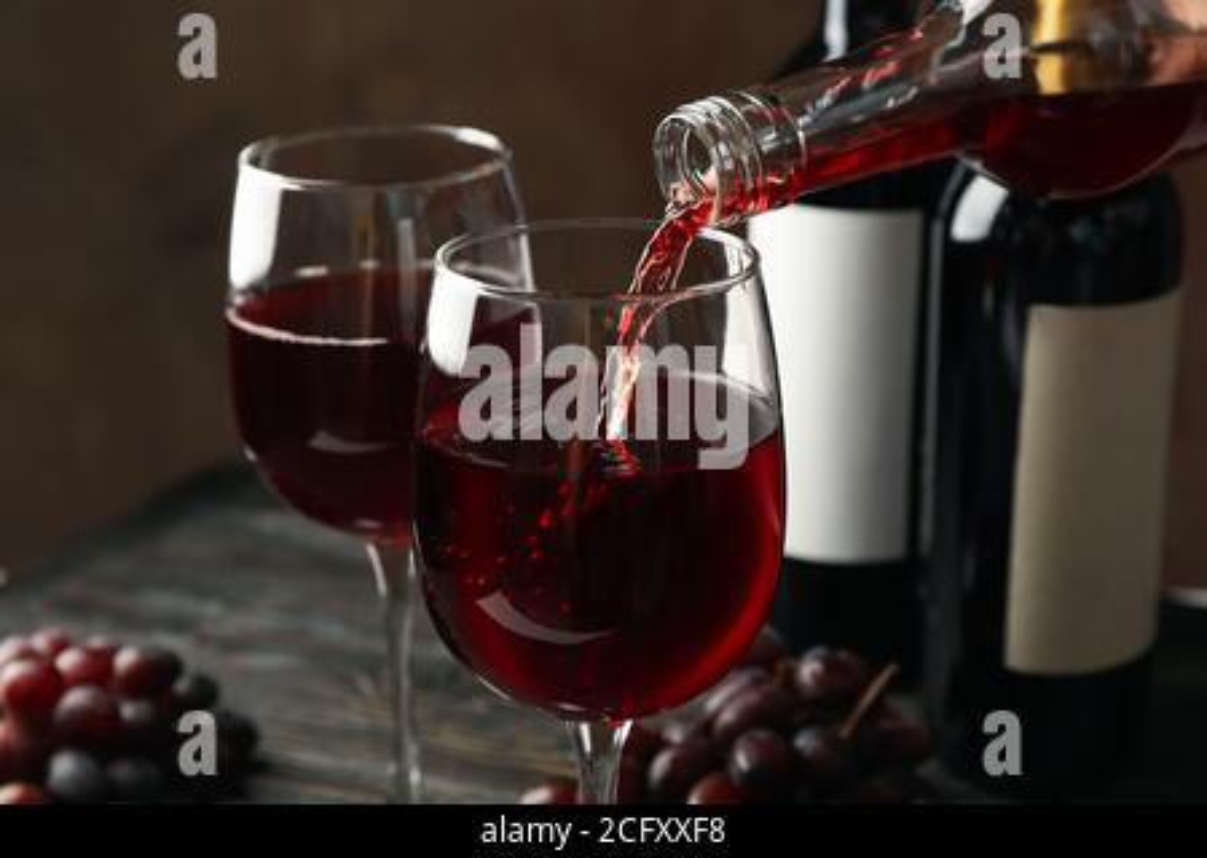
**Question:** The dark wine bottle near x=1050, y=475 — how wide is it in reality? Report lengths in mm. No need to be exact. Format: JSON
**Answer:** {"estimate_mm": 64}

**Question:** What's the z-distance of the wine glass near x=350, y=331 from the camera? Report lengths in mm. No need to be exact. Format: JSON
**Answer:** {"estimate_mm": 818}

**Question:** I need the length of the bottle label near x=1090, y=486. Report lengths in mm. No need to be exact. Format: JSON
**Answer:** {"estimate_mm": 104}

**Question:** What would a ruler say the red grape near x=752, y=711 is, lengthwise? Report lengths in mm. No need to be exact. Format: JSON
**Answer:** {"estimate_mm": 24}

